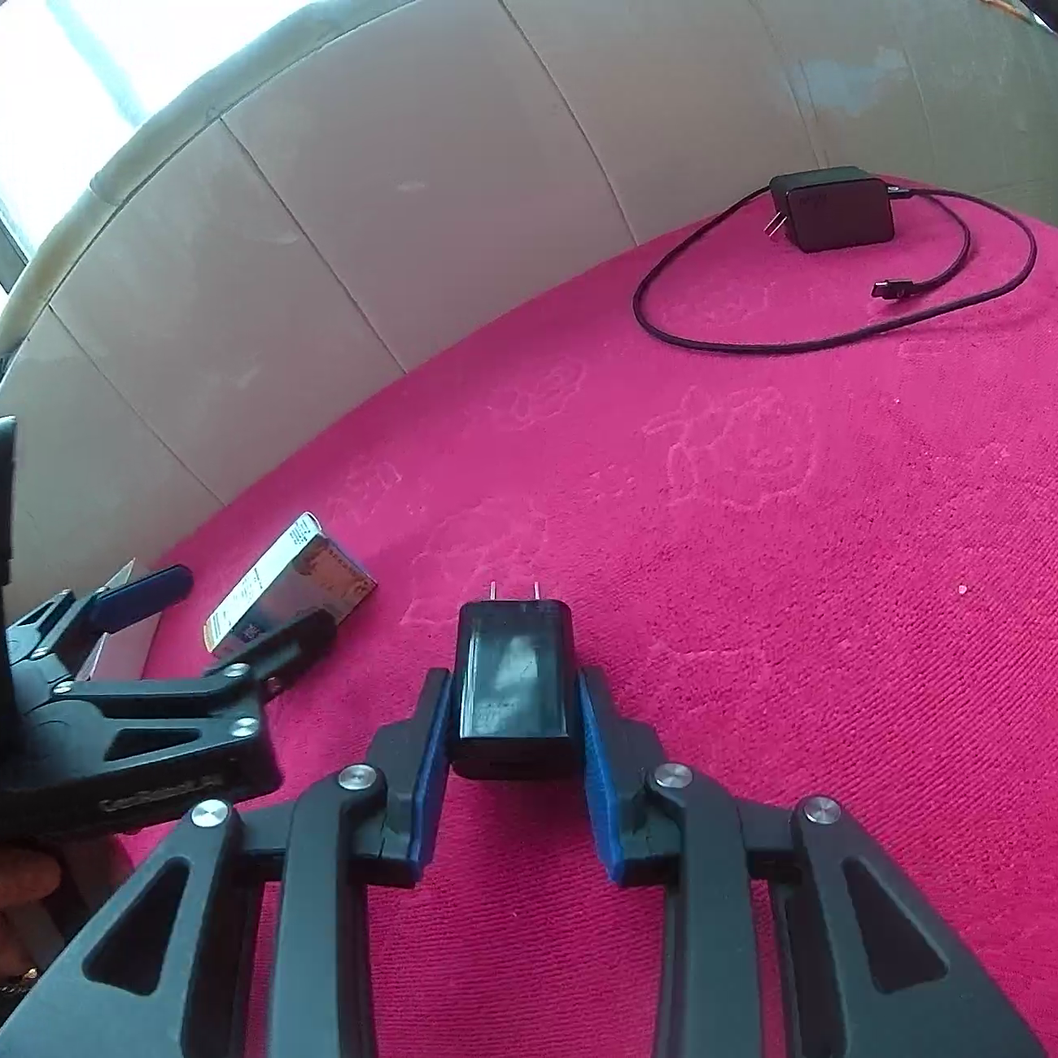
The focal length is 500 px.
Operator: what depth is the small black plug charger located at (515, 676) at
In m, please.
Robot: The small black plug charger located at (515, 676) sits about 0.113 m away.
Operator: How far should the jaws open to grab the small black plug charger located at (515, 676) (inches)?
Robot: It's about 1.1 in across.
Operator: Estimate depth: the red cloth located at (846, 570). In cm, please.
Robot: Estimated at 11.1 cm.
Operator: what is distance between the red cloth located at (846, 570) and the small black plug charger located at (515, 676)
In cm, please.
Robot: My estimate is 9.1 cm.
